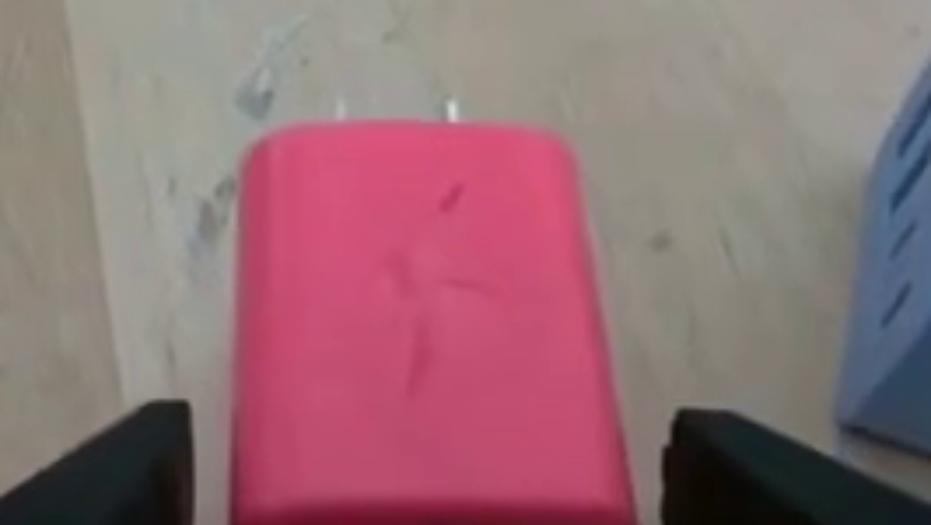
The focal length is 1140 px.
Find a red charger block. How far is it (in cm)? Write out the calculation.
Location: (428, 453)
Edge pixels: (236, 385), (614, 385)
Size in the image = 614 − 236 = 378 px
Actual size ≈ 3.0 cm
Distance = focal length × actual size ÷ size in the image = 1140 × 3.0 ÷ 378 = 9.0 cm
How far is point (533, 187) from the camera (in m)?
0.098
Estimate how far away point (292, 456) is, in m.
0.084
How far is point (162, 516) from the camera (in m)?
0.089
